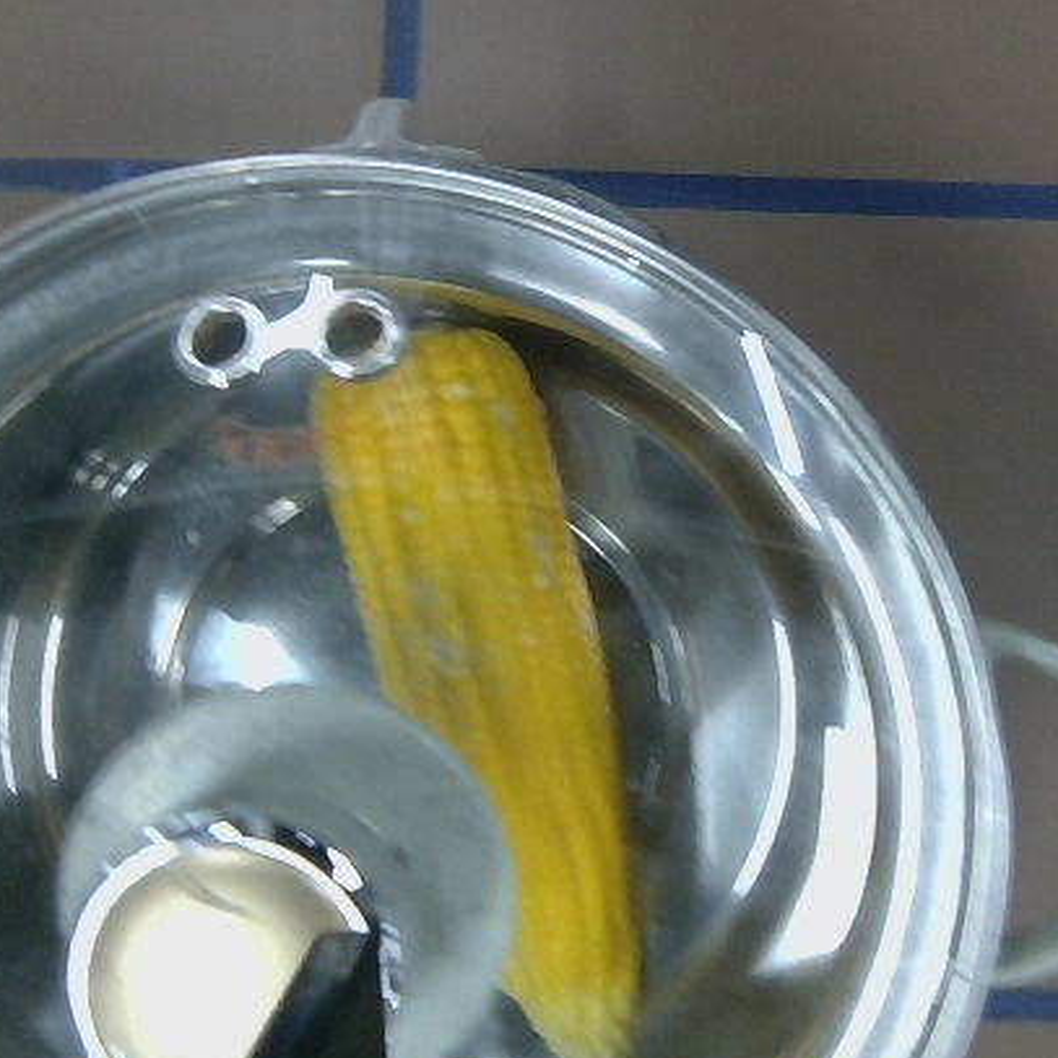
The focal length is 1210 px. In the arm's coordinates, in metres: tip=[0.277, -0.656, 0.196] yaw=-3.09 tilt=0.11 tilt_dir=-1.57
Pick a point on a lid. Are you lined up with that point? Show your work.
Lid: pixel (84, 552)
Where the gripper would land: (698, 739)
Gap right in the picture ≈ -0.144 m
Gap up in the picture ≈ 0.053 m
Picture right, in the arm's axes = (cos(yaw), sin(yaw)) = (cos(-3.09), sin(-3.09)) = (-0.999, -0.052)
Picture up, in the arm's axes = (-sin(yaw), cos(yaw)) = (0.052, -0.999)
Move = gap right × picture right + gap up × picture up = -0.144 × (-0.999, -0.052) + 0.053 × (0.052, -0.999) = (0.147, -0.045) m
Goal = tip + move = (0.277, -0.656) + (0.147, -0.045) = (0.424, -0.701) m
Distance to move = √(0.147² + (-0.045)²) = 0.154 m
Lined up (within 0.02 m)? 0.154 ≥ 0.02, so no
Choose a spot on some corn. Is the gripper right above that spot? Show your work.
Corn: pixel (443, 487)
Where the gripper would land: (698, 739)
Gap right in the picture ≈ -0.054 m
Gap up in the picture ≈ 0.065 m
Picture right, in the arm's axes = (cos(yaw), sin(yaw)) = (cos(-3.09), sin(-3.09)) = (-0.999, -0.052)
Picture up, in the arm's axes = (-sin(yaw), cos(yaw)) = (0.052, -0.999)
Move = gap right × picture right + gap up × picture up = -0.054 × (-0.999, -0.052) + 0.065 × (0.052, -0.999) = (0.057, -0.062) m
Goal = tip + move = (0.277, -0.656) + (0.057, -0.062) = (0.334, -0.718) m
Distance to move = √(0.057² + (-0.062)²) = 0.084 m
Lined up (within 0.02 m)? 0.084 ≥ 0.02, so no
